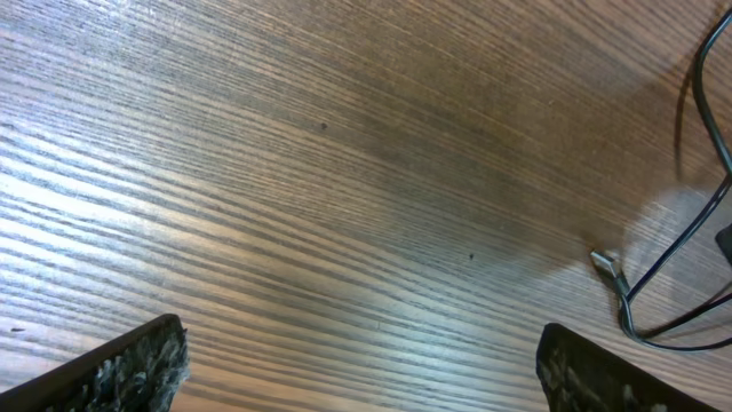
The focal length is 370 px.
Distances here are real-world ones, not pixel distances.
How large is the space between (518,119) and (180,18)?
5.47 inches

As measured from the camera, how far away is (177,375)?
93mm

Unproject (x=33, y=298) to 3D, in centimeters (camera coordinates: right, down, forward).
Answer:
(-14.0, 3.8, 15.4)

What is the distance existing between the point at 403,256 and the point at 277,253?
0.060m

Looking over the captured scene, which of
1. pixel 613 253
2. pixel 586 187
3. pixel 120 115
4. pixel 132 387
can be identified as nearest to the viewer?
pixel 132 387

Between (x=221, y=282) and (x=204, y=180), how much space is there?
49 millimetres

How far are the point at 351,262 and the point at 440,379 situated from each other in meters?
0.102

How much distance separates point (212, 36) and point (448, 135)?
9.9 cm

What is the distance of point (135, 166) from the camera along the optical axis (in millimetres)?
141

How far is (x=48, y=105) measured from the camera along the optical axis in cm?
12.8

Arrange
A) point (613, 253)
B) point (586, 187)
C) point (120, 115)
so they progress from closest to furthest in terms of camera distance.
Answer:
point (120, 115)
point (586, 187)
point (613, 253)

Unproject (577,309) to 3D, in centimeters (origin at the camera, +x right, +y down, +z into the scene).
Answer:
(12.5, 6.1, 21.9)

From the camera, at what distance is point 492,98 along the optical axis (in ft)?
0.519

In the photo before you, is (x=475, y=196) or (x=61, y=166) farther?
(x=475, y=196)

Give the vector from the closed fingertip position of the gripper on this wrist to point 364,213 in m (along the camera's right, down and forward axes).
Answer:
(0.000, -0.031, 0.072)

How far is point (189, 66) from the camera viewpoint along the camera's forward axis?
0.132 meters

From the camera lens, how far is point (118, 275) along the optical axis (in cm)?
15.7

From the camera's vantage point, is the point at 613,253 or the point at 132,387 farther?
the point at 613,253

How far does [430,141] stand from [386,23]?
50mm

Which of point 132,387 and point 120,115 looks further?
point 120,115

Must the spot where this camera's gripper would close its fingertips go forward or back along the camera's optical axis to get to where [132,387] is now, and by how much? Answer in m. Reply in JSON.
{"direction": "back", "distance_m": 0.020}

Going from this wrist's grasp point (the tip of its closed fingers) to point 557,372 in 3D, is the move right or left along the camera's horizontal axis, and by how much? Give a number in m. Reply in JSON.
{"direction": "right", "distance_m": 0.046}

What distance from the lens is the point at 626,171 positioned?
0.611 ft

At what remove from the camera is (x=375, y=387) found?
0.213 meters

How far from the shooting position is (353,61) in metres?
0.142

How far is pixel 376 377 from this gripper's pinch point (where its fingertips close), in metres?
0.131

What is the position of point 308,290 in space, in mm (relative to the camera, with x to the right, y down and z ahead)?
(-28, 40, 178)
